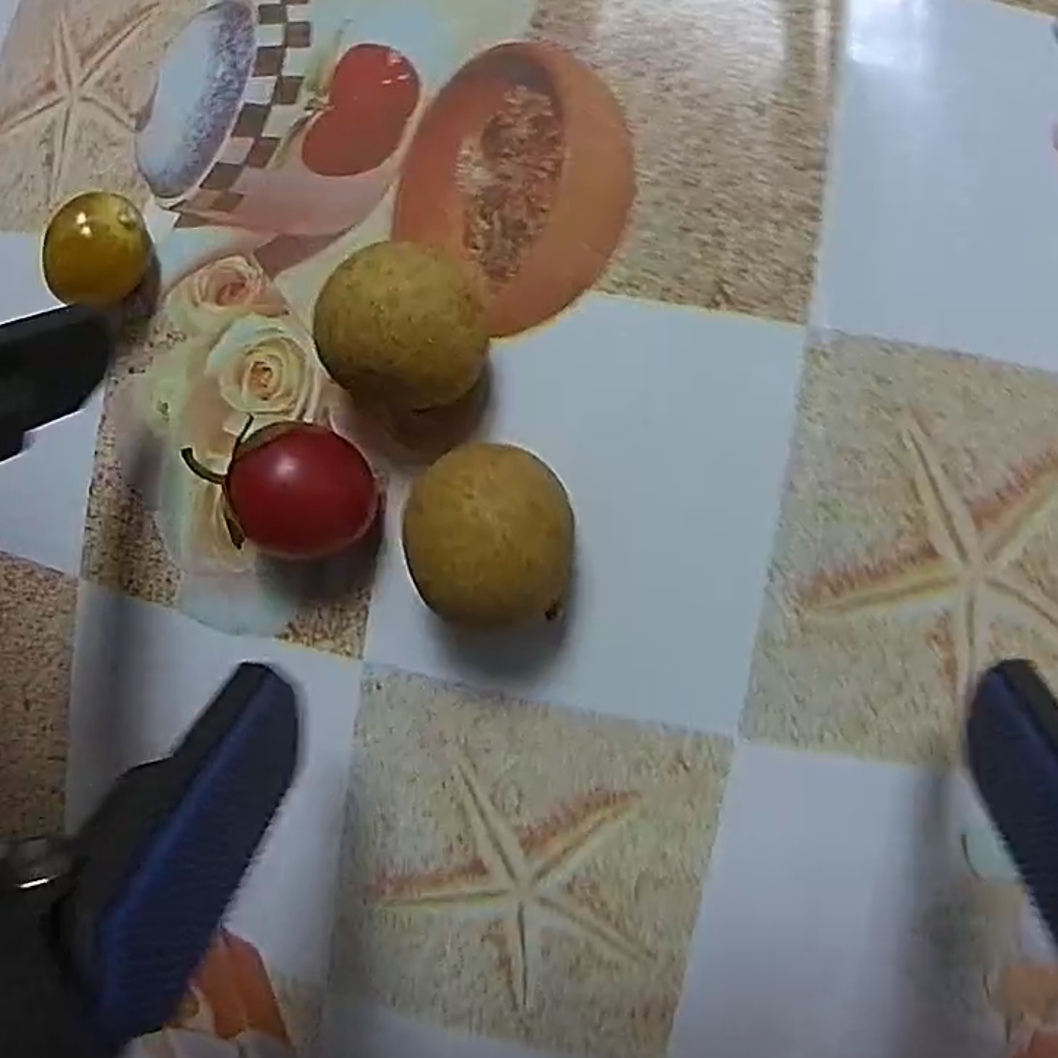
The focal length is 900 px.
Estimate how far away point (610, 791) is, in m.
0.137
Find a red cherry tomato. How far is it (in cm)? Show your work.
Position in the image: (304, 489)
Endpoints: (301, 422), (301, 562)
Apparent size = 562 - 422 = 140 px
Real size ≈ 2.1 cm
Distance = focal length · real size / apparent size = 900 · 2.1 / 140 = 13.5 cm
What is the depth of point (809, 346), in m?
0.139
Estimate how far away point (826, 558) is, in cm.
13.7
